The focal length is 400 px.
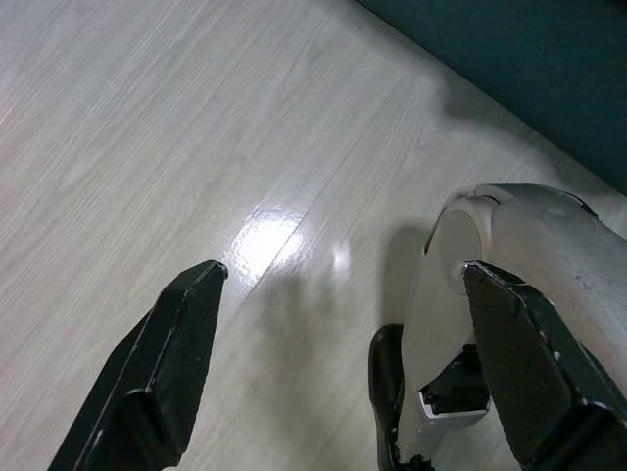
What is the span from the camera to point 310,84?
561 mm

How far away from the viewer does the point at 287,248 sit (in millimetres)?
531

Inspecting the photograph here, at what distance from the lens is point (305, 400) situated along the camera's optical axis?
50.8cm

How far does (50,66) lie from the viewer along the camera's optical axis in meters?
0.538

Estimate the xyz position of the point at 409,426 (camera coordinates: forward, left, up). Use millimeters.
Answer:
(376, -90, -183)

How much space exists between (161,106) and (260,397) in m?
0.411

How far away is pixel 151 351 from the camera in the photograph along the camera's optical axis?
0.072 meters

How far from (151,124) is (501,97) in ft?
1.602

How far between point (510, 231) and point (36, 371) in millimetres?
552

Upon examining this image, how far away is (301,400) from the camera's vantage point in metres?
0.508

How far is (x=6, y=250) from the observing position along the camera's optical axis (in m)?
0.501

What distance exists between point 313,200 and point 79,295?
0.325 meters

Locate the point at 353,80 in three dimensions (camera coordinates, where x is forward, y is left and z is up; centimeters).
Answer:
(56.5, -5.4, 21.8)

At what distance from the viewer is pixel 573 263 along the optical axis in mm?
175

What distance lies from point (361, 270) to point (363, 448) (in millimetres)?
229

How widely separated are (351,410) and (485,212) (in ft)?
1.193

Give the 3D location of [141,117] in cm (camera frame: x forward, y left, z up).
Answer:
(53.8, 23.7, 15.9)

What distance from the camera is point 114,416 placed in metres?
0.063
